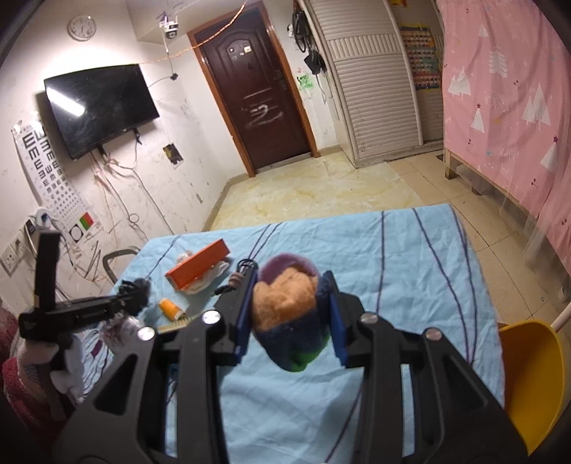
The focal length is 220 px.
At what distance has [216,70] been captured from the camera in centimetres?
198.1

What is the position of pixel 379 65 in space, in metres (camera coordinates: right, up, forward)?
(0.785, 1.381, 1.410)

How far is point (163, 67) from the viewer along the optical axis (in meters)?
1.57

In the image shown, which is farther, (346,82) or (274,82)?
(274,82)

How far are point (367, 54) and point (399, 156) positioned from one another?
1.03 metres

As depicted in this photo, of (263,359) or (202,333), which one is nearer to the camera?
(202,333)

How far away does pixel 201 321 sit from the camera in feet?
0.24

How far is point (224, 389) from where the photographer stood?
14.9cm

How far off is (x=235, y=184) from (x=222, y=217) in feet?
2.37

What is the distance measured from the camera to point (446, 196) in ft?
4.24

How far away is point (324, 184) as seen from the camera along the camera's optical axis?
1.99 metres

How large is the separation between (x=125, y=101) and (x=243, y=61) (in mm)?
1507

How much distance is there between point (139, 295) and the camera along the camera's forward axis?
0.23 metres

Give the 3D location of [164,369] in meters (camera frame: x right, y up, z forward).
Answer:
(-0.047, -0.055, 0.060)

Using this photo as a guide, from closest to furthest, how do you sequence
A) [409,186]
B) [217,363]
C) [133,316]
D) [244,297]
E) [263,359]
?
[217,363] → [244,297] → [263,359] → [133,316] → [409,186]

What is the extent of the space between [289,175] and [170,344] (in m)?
2.39

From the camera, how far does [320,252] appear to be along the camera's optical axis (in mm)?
248

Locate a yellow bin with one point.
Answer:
(531, 374)

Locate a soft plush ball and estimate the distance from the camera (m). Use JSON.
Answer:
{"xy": [285, 310], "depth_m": 0.091}
